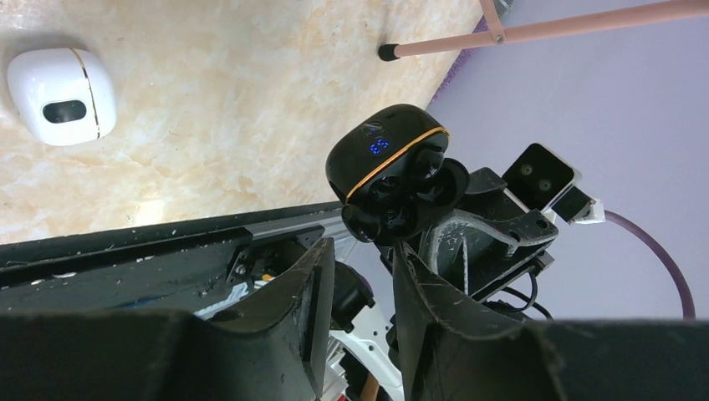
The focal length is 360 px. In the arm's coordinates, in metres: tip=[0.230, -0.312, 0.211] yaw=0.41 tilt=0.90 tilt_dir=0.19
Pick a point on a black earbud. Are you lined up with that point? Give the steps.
Black earbud: at (363, 225)
Where the gripper would land if lowered straight down: (104, 53)
Error right in the image ~ 0.006 m
Error up in the image ~ 0.006 m (as if seen from straight overhead; perspective puts the point's pixel below the landing spot)
Image right, in the arm's axes = (cos(yaw), sin(yaw)) = (cos(0.41), sin(0.41)) = (0.917, 0.399)
Image up, in the arm's axes = (-sin(yaw), cos(yaw)) = (-0.399, 0.917)
Move = error right * image right + error up * image up = 0.006 * (0.917, 0.399) + 0.006 * (-0.399, 0.917) = (0.003, 0.008) m
New position = tip + move = (0.230, -0.312) + (0.003, 0.008) = (0.233, -0.304) m
Length of the move = sqrt(0.003**2 + 0.008**2) = 0.009 m
Lined up (within 0.02 m)? 0.009 < 0.02, so yes
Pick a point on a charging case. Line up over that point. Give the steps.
Charging case: at (60, 85)
Where the gripper would land if lowered straight down: (104, 53)
Error right in the image ~ -0.032 m
Error up in the image ~ 0.009 m (as if seen from straight overhead; perspective puts the point's pixel below the landing spot)
Image right, in the arm's axes = (cos(yaw), sin(yaw)) = (cos(0.41), sin(0.41)) = (0.917, 0.399)
Image up, in the arm's axes = (-sin(yaw), cos(yaw)) = (-0.399, 0.917)
Move = error right * image right + error up * image up = -0.032 * (0.917, 0.399) + 0.009 * (-0.399, 0.917) = (-0.033, -0.005) m
New position = tip + move = (0.230, -0.312) + (-0.033, -0.005) = (0.197, -0.317) m
Length of the move = sqrt((-0.033)**2 + (-0.005)**2) = 0.033 m
Lined up before moving (within 0.02 m)? 0.033 >= 0.02, so no
